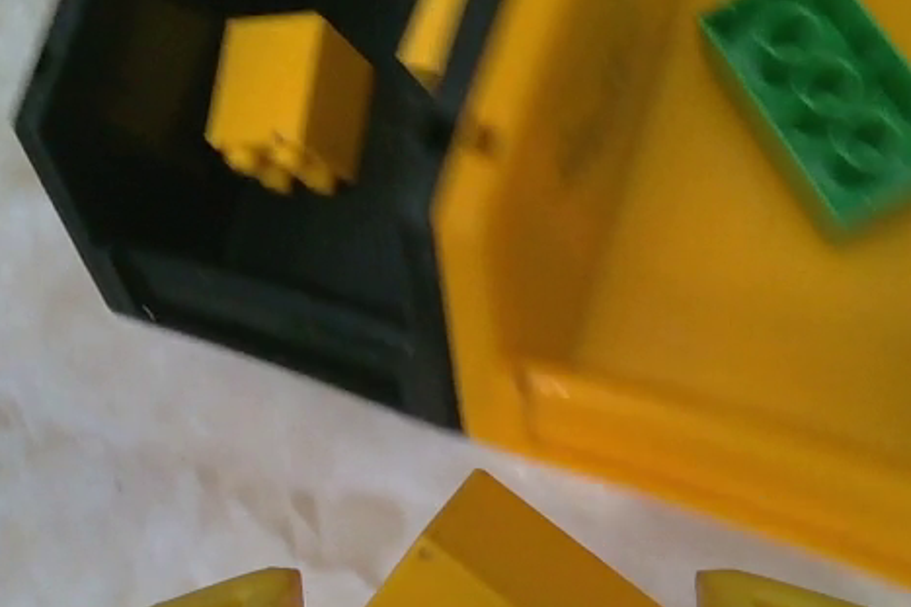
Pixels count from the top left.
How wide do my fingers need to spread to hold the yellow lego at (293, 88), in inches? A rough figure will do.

In reality, the yellow lego at (293, 88) is 2 inches wide.

